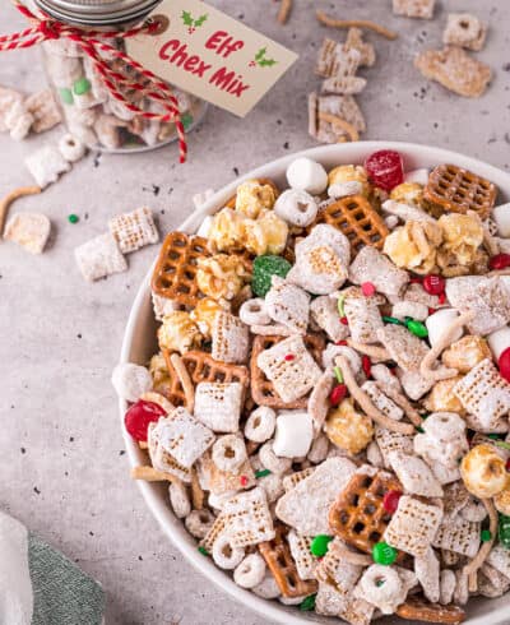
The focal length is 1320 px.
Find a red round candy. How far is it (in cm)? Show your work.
Position in the image: (142, 417)
Opposite edges: (129, 433), (156, 403)
Size in the image = sqrt((156 - 129)^2 + (433 - 403)^2) = 40 px
Physical size: about 1.5 cm
Depth = focal length * physical size / size in the image = 1320 * 1.5 / 40 = 49.5 cm
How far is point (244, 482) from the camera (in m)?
0.488
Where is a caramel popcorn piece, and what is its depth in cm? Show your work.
Position in the image: (415, 246)
Opposite edges: (385, 253), (441, 237)
Size in the image = sqrt((441 - 385)^2 + (253 - 237)^2) = 58 px
Physical size: about 2.2 cm
Depth = focal length * physical size / size in the image = 1320 * 2.2 / 58 = 50.1 cm
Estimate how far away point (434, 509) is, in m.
0.469
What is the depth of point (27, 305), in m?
0.604
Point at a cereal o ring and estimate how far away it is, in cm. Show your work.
Position in the image: (296, 207)
Opposite edges: (277, 199), (316, 214)
Size in the image = sqrt((316 - 277)^2 + (214 - 199)^2) = 42 px
Physical size: about 1.6 cm
Depth = focal length * physical size / size in the image = 1320 * 1.6 / 42 = 50.3 cm
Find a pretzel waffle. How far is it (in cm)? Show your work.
Position in the image: (200, 374)
Opposite edges: (168, 378), (245, 367)
Size in the image = sqrt((245 - 168)^2 + (378 - 367)^2) = 78 px
Physical size: about 2.9 cm
Depth = focal length * physical size / size in the image = 1320 * 2.9 / 78 = 49.1 cm
